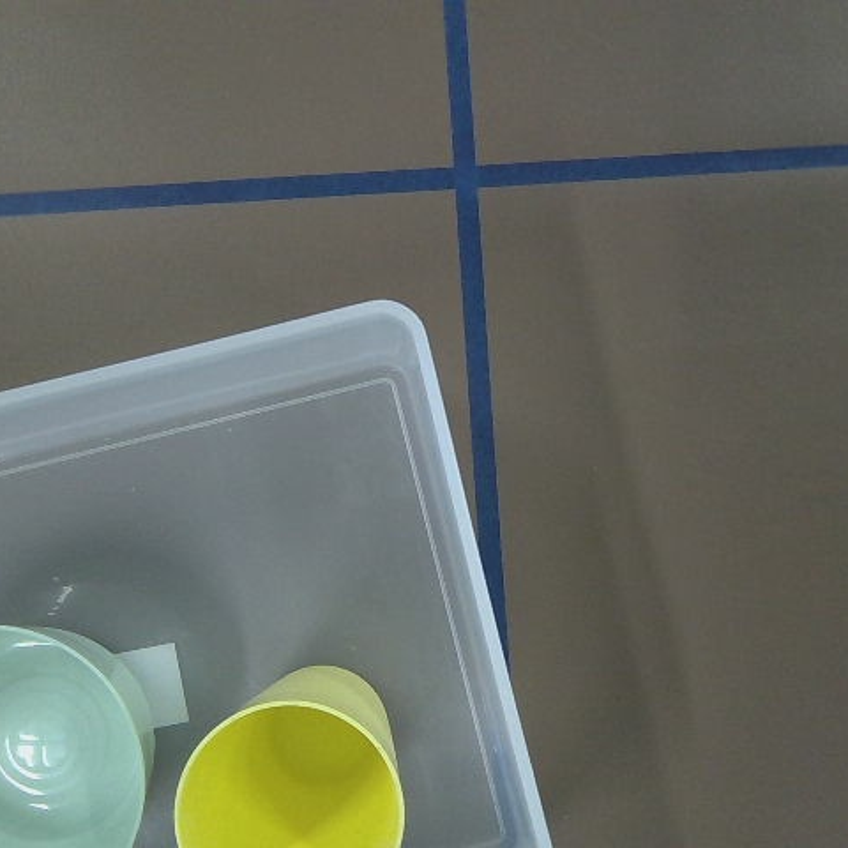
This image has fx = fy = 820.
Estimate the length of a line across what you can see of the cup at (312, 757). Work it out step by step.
Physical size ~ 6.9 cm
Opposite edges: (191, 757), (396, 757)
Apparent size = 396 - 191 = 205 px
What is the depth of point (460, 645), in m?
0.359
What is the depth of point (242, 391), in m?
0.357
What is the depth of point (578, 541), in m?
0.361
